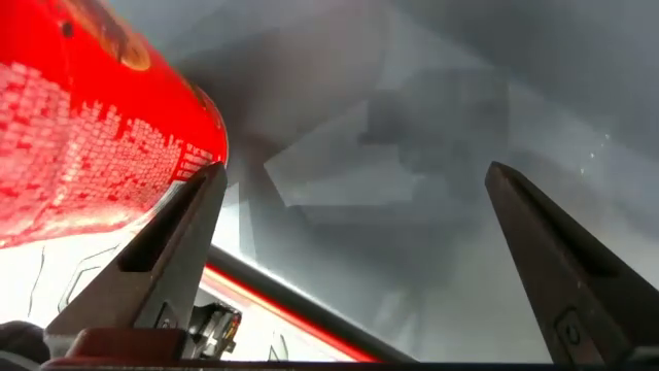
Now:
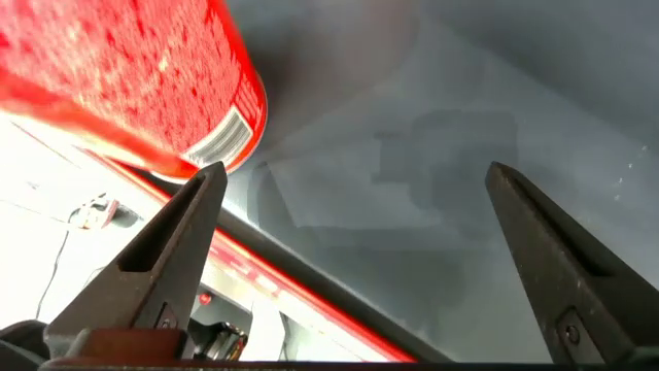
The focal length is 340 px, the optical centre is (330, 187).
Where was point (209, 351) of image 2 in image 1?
[205, 331]
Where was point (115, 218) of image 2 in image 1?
hidden
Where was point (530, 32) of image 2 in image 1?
[491, 22]
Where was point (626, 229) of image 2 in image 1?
[584, 223]
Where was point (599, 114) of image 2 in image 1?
[560, 107]
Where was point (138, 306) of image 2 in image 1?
on the gripper
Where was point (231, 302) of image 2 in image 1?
hidden
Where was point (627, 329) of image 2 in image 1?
on the gripper
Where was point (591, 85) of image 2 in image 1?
[553, 76]
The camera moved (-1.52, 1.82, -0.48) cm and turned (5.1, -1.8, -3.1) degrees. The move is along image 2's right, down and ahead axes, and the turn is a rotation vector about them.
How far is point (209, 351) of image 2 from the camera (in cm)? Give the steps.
In image 1: (205, 331)
Lens distortion: small
Corrected for the turn = (205, 331) rotated by (-5.1, 1.8, 3.1) degrees = (203, 359)
Shift in y = 359 − 351 = 8 px, too small to triangulate
Depth by eye ≈ 94.6 cm
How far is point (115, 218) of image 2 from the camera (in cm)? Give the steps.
In image 1: hidden, so can't triangulate
Depth by eye ≈ 121.0 cm
